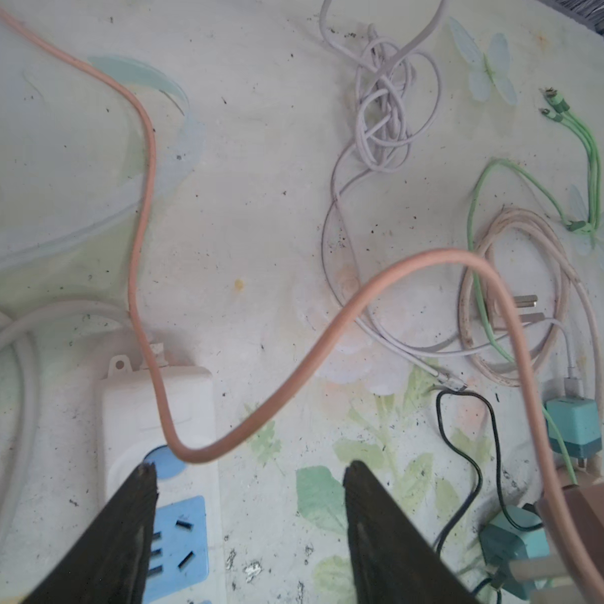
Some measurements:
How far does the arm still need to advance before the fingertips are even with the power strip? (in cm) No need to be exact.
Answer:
2 cm.
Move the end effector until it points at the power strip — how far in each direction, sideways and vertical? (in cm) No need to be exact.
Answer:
Left by 3 cm, down by 8 cm.
